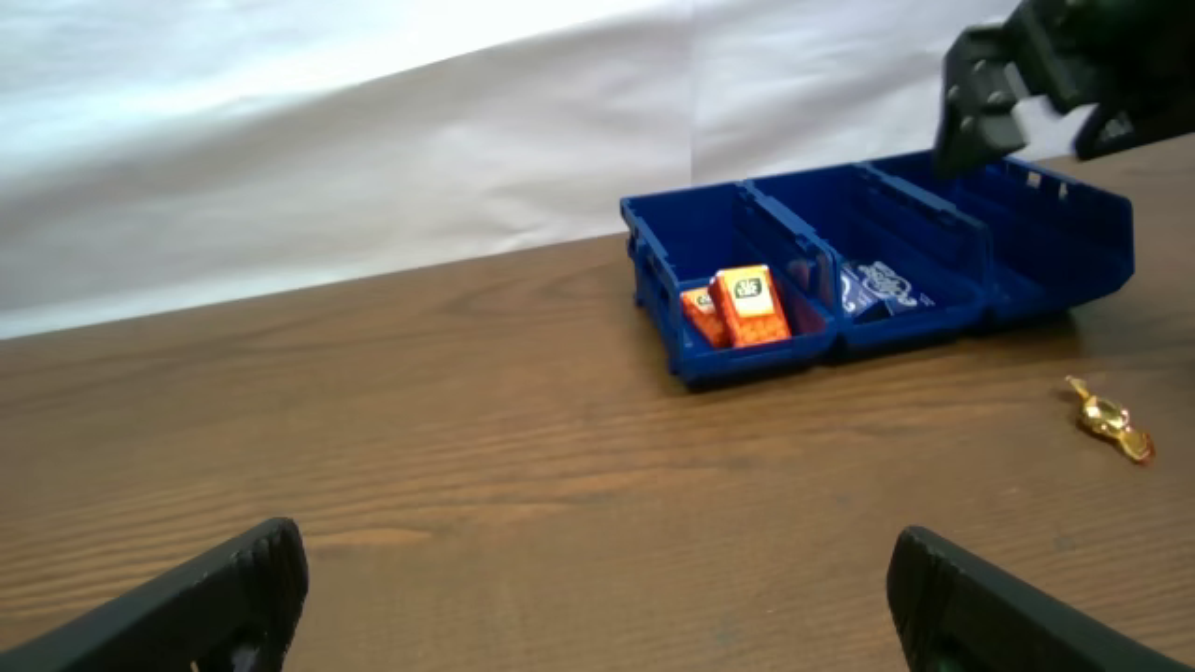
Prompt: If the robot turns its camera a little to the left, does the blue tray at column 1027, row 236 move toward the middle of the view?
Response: No

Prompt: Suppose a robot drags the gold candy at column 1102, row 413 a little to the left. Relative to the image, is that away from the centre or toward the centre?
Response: Toward the centre

